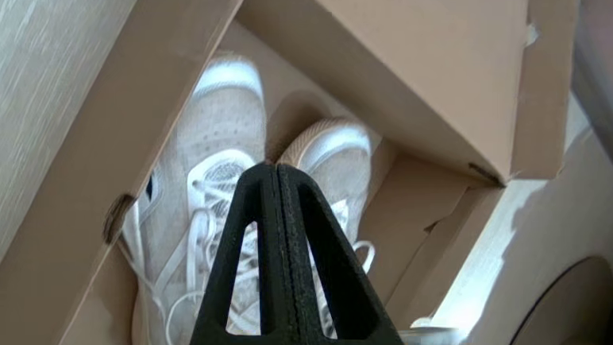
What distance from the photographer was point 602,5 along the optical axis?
561mm

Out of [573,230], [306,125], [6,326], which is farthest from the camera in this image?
[573,230]

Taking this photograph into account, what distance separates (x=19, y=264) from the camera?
0.970 feet

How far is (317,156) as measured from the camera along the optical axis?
402 millimetres

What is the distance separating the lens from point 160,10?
295 mm

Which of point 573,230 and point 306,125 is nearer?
point 306,125

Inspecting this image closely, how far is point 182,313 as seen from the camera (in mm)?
360

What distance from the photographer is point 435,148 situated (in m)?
0.46

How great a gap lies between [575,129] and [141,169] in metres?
0.65

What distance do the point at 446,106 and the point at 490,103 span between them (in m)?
0.07

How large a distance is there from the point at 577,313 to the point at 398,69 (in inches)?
31.60

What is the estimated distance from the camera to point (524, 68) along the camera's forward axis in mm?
489

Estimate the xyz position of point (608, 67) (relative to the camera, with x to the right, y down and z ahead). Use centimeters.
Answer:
(33.2, -11.5, 63.8)

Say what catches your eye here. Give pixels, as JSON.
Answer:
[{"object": "box", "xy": [166, 149]}]

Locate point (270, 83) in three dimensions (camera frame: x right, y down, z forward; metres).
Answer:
(-0.030, -0.069, 0.404)

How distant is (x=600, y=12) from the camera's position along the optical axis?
0.57m

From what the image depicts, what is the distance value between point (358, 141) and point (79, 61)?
216 millimetres

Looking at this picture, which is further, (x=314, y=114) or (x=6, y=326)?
(x=314, y=114)
